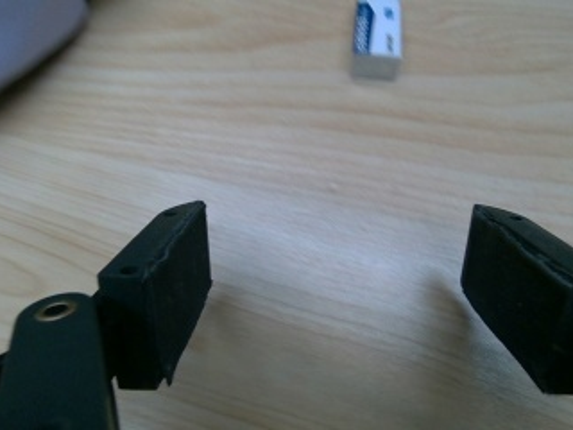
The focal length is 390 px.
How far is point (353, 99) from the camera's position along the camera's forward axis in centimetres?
14.4

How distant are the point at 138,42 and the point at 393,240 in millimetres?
134

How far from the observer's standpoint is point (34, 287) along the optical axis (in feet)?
0.374

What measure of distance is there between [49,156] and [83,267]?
47 millimetres

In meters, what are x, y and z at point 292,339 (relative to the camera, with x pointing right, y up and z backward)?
(0.002, -0.033, -0.103)

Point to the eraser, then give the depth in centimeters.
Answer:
(378, 27), 14.5 centimeters

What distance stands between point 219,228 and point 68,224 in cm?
4.7

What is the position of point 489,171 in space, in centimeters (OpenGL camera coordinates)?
(6.7, 1.5, -12.5)

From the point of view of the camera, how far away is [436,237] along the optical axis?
11.5cm

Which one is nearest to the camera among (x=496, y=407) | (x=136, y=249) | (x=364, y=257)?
(x=136, y=249)

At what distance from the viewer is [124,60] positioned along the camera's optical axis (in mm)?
161

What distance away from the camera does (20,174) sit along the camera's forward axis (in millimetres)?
135

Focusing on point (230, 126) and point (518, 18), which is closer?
point (230, 126)

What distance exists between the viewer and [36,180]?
13.3cm

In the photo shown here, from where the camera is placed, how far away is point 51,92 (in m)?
0.154

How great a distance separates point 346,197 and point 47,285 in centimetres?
9.2

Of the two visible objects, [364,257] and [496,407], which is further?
[364,257]

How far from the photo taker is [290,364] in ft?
0.327
